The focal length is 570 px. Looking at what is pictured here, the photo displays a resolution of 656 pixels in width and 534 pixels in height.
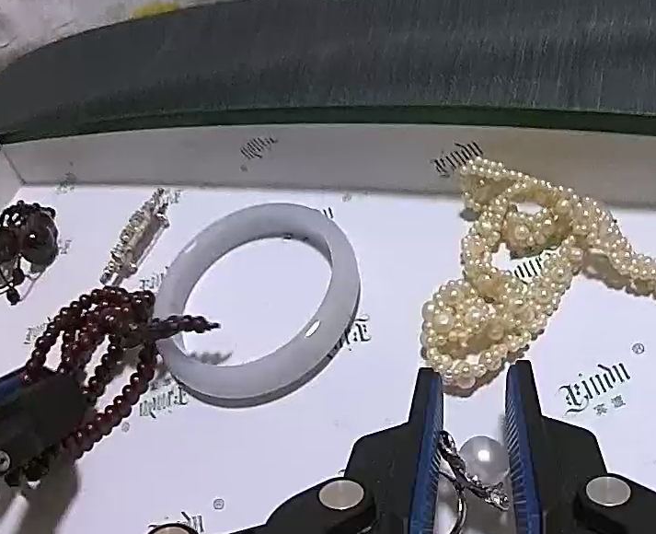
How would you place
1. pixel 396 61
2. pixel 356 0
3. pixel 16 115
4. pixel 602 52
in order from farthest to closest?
pixel 16 115, pixel 356 0, pixel 396 61, pixel 602 52

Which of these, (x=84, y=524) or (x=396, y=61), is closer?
(x=84, y=524)

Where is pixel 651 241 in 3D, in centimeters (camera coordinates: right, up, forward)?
(9.3, 0.7, 14.4)

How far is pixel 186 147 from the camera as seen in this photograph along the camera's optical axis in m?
0.212

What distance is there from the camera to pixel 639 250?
14.4cm

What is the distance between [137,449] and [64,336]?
0.154ft

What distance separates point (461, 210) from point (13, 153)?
0.782ft

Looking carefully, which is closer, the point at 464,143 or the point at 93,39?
the point at 464,143

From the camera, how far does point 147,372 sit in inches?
6.88

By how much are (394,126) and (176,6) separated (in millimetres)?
358

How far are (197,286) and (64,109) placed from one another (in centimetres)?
24.5

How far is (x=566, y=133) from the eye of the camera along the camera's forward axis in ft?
0.480

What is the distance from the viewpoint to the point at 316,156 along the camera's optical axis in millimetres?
190

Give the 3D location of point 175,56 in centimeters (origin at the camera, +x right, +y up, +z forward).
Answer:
(-10.8, 13.5, 35.0)

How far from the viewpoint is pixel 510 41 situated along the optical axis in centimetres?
25.2

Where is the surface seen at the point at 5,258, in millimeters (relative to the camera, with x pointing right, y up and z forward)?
(-156, 2, 238)

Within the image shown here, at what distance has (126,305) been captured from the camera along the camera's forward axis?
18.1cm

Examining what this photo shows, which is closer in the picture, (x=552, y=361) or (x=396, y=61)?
(x=552, y=361)

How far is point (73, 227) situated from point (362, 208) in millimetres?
140

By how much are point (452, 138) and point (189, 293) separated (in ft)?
0.330

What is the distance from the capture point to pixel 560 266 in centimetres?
14.5

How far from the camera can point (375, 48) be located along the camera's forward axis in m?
0.279

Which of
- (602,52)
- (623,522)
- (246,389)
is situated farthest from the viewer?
(602,52)
